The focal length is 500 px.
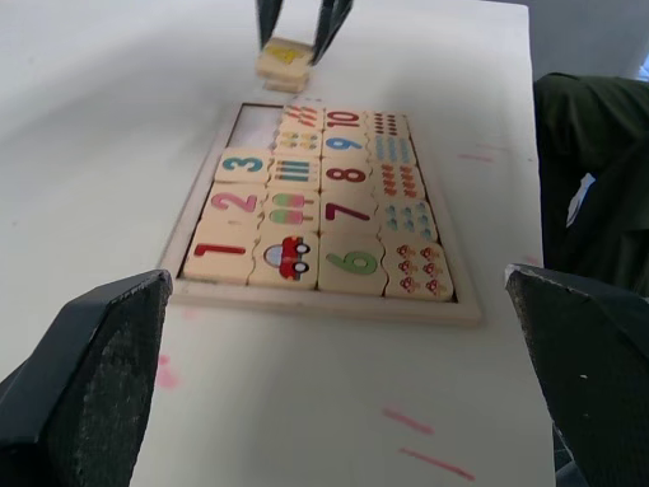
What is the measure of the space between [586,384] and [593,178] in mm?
1040

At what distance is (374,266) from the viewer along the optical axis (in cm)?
21.6

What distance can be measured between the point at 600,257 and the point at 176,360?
0.769 m

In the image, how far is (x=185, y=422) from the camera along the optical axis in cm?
15.2

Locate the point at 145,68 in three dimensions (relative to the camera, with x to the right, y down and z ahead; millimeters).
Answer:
(-144, -142, 391)

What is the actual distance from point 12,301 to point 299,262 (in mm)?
112

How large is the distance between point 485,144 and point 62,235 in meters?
0.260

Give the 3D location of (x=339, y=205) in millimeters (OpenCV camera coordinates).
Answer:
(7, -19, 250)

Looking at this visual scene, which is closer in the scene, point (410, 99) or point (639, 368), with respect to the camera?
point (639, 368)

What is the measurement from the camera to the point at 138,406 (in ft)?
0.264

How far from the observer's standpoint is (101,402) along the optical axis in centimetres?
6.6

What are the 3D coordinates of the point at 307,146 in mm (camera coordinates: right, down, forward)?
(-10, -58, 299)

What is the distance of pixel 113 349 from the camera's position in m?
0.071

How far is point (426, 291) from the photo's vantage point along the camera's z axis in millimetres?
206

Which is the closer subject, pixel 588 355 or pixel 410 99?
pixel 588 355

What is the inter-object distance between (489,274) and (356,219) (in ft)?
0.212

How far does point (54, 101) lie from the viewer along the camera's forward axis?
0.327 m

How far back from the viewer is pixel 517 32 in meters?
0.577

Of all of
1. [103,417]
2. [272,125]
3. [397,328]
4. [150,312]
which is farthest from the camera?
[272,125]

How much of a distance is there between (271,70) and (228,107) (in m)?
0.070

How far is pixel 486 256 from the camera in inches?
9.30

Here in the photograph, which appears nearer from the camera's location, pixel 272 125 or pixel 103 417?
pixel 103 417

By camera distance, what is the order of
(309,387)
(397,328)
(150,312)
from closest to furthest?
(150,312) < (309,387) < (397,328)
